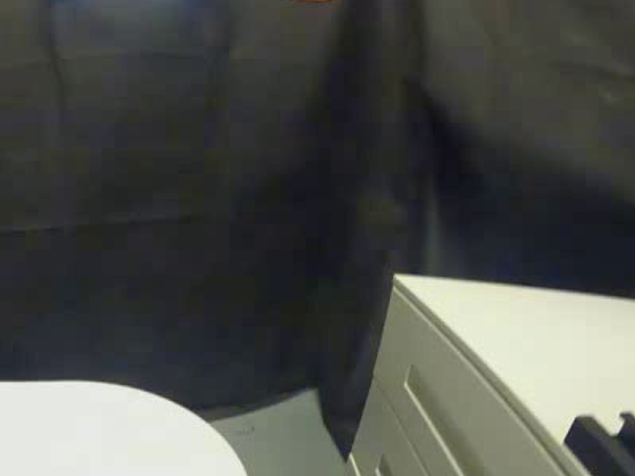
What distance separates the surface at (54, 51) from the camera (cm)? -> I'd say 90.1 cm.
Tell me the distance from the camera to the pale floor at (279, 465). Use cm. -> Roughly 113.8 cm.
